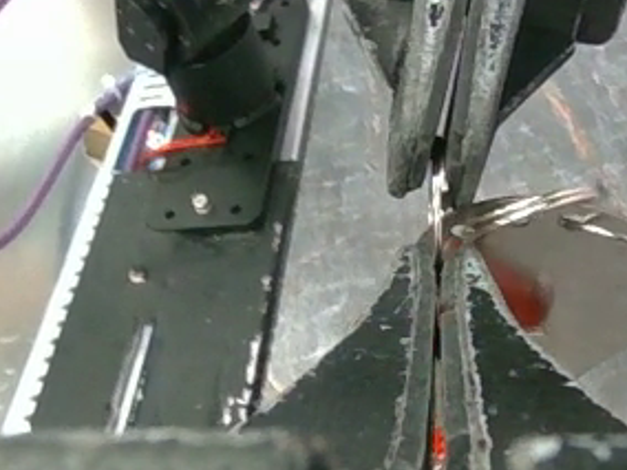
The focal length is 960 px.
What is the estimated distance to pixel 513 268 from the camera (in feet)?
0.466

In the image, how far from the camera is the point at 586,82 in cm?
54.7

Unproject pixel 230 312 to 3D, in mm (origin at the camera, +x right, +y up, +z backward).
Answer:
(-41, -40, -519)

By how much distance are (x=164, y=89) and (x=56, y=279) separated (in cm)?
15.2

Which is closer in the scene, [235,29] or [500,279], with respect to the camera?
[500,279]

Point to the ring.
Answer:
[522, 210]

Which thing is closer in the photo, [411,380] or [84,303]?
[411,380]

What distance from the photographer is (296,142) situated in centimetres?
58.4

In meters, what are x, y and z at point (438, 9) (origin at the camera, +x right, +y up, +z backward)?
(0.019, 0.034, -0.139)

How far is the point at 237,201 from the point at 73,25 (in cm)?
25.0

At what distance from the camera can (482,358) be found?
0.318ft

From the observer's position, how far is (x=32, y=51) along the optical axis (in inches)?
28.10

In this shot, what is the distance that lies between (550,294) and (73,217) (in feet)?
1.591

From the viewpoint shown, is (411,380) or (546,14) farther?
(546,14)

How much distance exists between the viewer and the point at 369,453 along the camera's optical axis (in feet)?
0.242

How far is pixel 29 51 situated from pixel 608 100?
16.44 inches

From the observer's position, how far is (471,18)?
13.9 centimetres

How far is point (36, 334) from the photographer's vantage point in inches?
21.54
